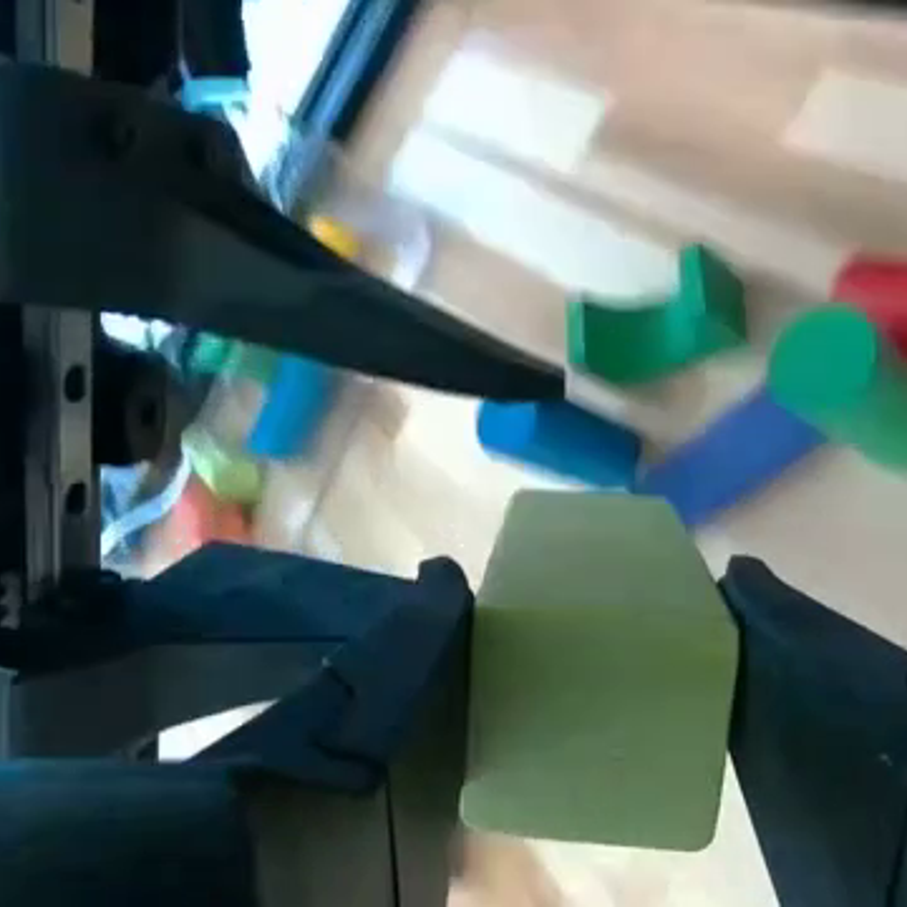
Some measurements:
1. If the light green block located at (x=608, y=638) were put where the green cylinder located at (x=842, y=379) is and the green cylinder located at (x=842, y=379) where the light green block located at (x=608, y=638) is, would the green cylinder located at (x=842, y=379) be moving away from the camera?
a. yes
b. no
b
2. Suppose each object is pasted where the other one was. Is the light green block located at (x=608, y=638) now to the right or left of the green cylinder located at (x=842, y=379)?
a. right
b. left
a
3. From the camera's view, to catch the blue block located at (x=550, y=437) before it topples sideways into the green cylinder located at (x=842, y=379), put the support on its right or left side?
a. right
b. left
a
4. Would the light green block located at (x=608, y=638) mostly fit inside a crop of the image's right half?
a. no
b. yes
b
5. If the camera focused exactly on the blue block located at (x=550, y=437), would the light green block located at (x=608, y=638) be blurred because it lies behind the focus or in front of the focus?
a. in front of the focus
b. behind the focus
a
